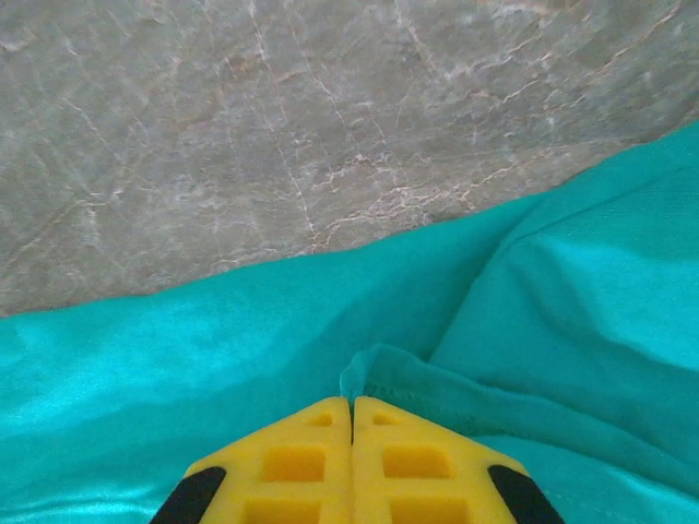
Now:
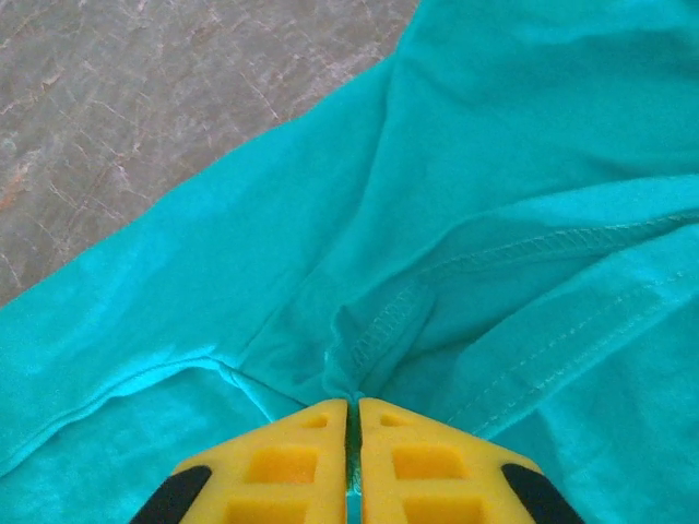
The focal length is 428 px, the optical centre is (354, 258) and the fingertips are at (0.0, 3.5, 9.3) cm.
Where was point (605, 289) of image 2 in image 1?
out of view
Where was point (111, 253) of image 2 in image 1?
[69, 329]
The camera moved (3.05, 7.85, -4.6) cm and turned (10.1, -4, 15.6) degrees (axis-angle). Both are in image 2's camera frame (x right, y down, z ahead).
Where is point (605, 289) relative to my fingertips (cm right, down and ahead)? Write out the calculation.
In image 1: out of view, so can't triangulate
Depth ≈ 13.0 cm
Right of the camera = (x − centre x) × depth / focal length = (605 − 354) × 13.0 / 428 = 7.6 cm
Down from the camera = (y − centre y) × depth / focal length = (289 − 258) × 13.0 / 428 = 0.9 cm
From the fingertips = (right, down, depth) − fingertips = (7.6, 0.9, 13.0) − (0.0, 3.5, 9.3) = (7.6, -2.6, 3.7) cm
If I closed now, would that point be between the fingertips? no
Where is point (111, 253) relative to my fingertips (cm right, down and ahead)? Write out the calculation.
In image 1: (69, 329)
Lens distortion: small
Corrected for the turn = (69, 329) rotated by (-10.1, 4, -15.6) degrees = (134, 477)
Disparity in y = 477 − 253 = 224 px
Pixels from centre = 477 − 258 = 219 px
Depth = (focal length × move down − pixels from centre × move ahead) / disparity = (428 × 7.85 − 219 × (-4.6)) / 224 = (3359.8 − (-1007.4)) / 224 = 4367.2 / 224 = 19.5 cm
Right of the camera = (x − centre x) × depth / focal length = (111 − 354) × 19.5 / 428 = -11.1 cm
Down from the camera = (y − centre y) × depth / focal length = (253 − 258) × 19.5 / 428 = -0.2 cm
From the fingertips = (right, down, depth) − fingertips = (-11.1, -0.2, 19.5) − (0.0, 3.5, 9.3) = (-11.1, -3.7, 10.2) cm
If I closed now, would that point be between the fingertips? no
